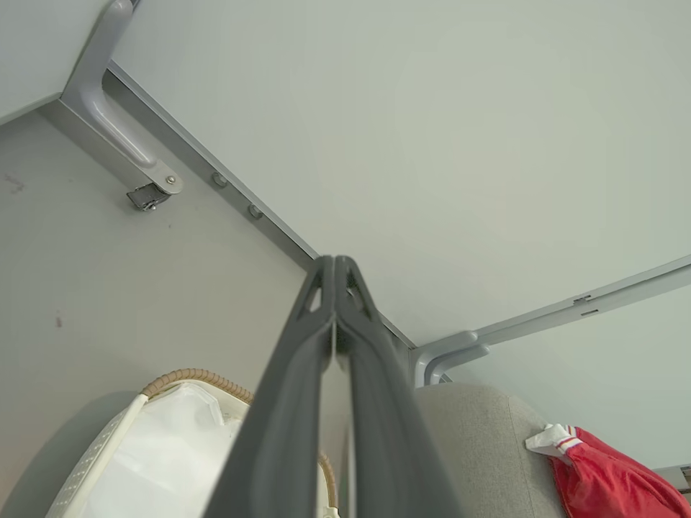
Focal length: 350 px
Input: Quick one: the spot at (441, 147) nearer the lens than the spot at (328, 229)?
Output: Yes
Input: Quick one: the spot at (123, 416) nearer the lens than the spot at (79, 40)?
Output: Yes
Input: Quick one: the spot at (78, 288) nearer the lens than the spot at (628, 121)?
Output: Yes
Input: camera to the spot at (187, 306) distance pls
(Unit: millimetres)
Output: 572 millimeters
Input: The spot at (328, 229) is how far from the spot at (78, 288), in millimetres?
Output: 451 millimeters
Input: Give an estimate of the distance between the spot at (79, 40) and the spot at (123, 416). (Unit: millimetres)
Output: 440 millimeters
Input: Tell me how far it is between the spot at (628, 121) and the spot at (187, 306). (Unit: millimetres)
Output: 751 millimeters
